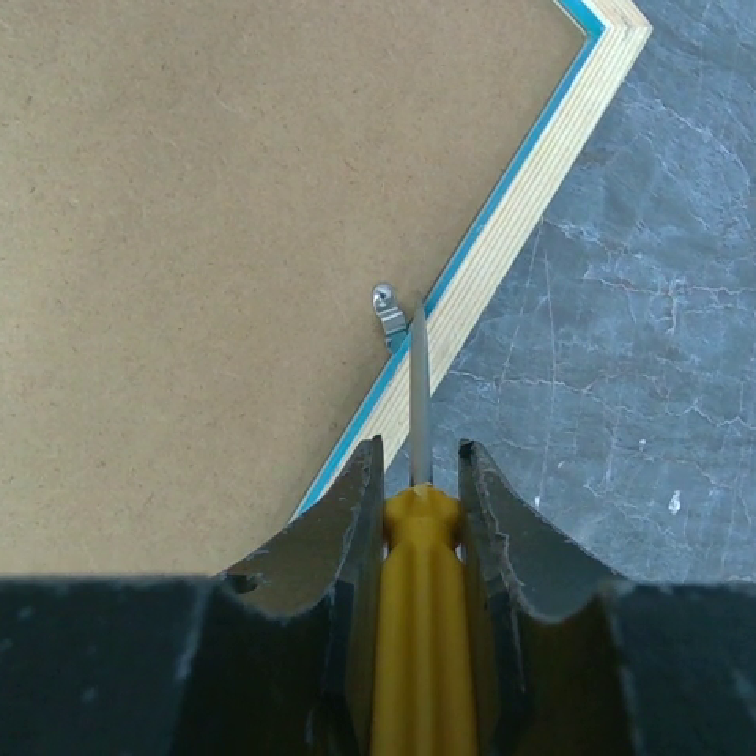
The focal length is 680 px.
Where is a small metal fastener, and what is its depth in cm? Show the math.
Location: (383, 295)
Edge pixels: (378, 283), (401, 342)
Size in pixels = √((401 − 378)² + (342 − 283)²) = 63 px
True size ≈ 2.0 cm
Depth = focal length × true size / size in pixels = 680 × 2.0 / 63 = 21.6 cm
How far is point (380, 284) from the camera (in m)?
0.213
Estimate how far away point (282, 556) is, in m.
0.079
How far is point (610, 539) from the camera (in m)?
0.280
